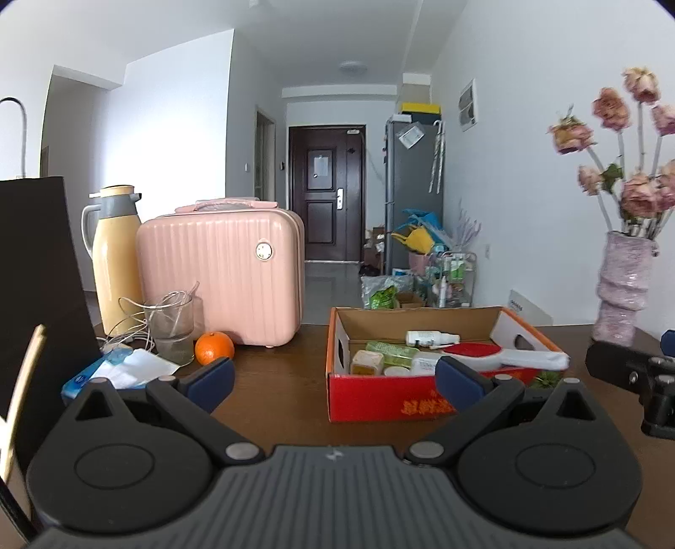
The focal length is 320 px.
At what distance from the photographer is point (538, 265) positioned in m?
1.17

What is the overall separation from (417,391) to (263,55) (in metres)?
3.70

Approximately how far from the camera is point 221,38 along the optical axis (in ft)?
6.98

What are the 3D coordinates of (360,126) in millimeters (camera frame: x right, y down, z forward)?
(356, -2250, 4213)

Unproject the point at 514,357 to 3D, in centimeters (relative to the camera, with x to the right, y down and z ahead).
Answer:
(22.1, 9.4, 34.0)

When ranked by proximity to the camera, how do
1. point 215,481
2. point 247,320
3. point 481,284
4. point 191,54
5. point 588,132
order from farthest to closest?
1. point 191,54
2. point 481,284
3. point 247,320
4. point 588,132
5. point 215,481

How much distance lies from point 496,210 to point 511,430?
185.4 cm

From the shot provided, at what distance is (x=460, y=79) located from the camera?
6.500 ft

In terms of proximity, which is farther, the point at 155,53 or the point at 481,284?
the point at 155,53

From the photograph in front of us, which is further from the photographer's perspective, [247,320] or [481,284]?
[481,284]

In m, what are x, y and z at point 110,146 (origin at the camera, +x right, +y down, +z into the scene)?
(-2.357, -1.405, 2.449)

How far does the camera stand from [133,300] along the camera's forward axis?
1.715 ft

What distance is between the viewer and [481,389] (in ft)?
0.31

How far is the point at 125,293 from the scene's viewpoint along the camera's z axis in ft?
1.69

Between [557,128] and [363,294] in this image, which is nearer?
[557,128]

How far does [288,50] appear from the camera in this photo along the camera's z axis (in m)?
2.72

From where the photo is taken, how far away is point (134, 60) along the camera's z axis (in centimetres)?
220.7

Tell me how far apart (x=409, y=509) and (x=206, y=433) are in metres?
0.05

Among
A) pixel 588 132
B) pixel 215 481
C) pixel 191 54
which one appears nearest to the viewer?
pixel 215 481

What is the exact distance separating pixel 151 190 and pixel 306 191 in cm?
244.7

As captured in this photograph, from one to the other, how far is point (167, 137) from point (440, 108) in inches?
104.11

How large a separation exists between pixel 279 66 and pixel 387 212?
2248 mm

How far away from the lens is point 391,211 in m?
2.92
